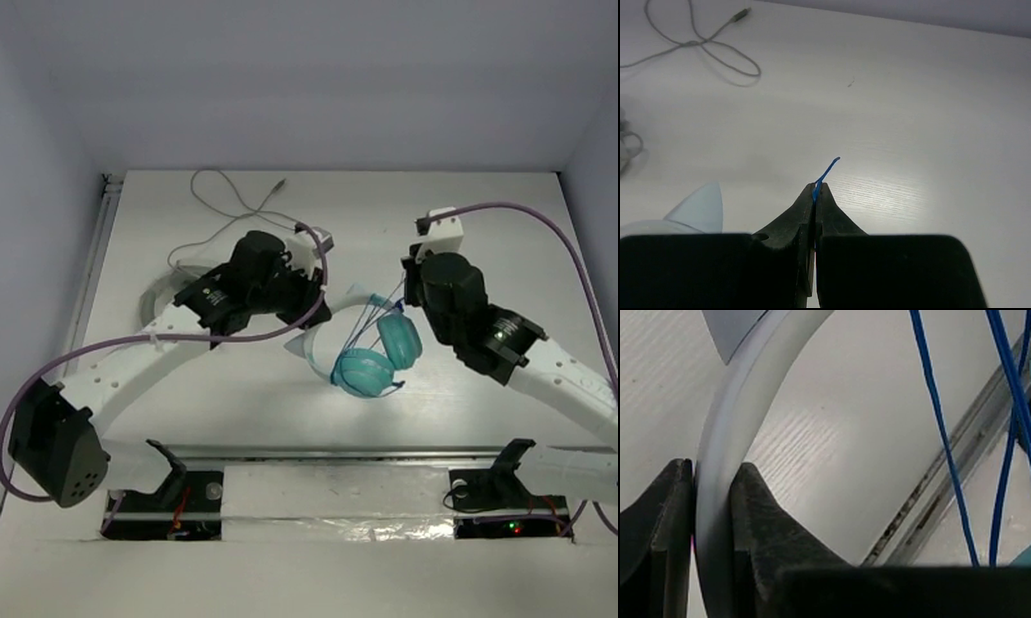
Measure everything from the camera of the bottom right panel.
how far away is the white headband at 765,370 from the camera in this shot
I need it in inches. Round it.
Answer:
Roughly 5 in from the viewpoint.
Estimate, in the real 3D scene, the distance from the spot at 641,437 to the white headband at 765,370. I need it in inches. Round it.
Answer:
approx 9 in
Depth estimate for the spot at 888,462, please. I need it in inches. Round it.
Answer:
Estimated at 16 in.
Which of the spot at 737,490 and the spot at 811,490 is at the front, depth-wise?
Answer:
Pretty sure it's the spot at 737,490.
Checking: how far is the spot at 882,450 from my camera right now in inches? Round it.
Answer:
16 in or so.
